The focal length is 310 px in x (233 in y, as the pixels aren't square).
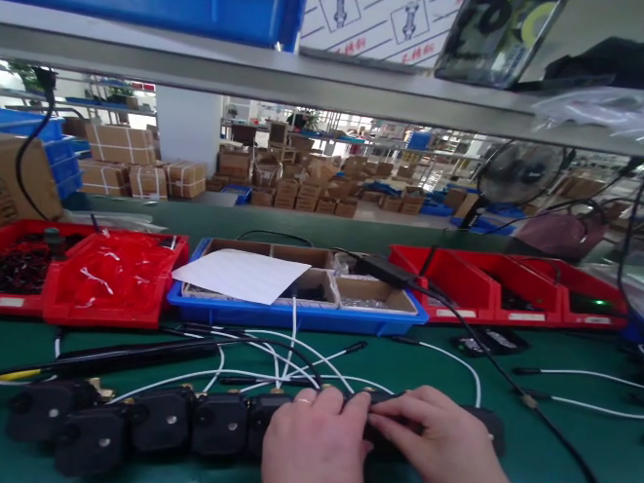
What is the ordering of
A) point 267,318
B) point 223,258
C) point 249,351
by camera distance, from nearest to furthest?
point 249,351 → point 267,318 → point 223,258

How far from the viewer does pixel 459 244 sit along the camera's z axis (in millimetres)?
1644

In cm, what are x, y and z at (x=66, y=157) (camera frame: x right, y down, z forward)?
(-78.6, -34.1, 91.7)

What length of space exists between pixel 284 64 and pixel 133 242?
1.326 feet

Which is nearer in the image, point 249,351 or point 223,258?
point 249,351

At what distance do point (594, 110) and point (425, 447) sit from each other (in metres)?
0.480

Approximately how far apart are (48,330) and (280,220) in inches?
33.01

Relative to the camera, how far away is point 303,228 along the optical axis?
105.5 cm

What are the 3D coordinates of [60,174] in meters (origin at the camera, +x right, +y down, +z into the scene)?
(-0.780, -0.263, 0.877)

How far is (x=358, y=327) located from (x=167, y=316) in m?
0.324

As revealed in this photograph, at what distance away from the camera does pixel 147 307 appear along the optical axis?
1.368ft

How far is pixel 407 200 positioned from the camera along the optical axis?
13.472 feet

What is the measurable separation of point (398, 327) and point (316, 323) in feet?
0.504

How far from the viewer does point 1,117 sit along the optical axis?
0.883 metres

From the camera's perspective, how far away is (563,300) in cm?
68.8

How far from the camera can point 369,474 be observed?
0.299 metres

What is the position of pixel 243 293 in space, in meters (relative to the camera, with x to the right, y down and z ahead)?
(-0.126, 0.111, 0.470)

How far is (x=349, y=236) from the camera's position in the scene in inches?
39.31

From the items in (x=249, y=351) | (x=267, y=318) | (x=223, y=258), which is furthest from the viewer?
(x=223, y=258)

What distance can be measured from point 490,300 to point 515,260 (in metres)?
0.250

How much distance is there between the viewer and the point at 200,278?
0.498 metres

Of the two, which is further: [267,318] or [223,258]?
[223,258]
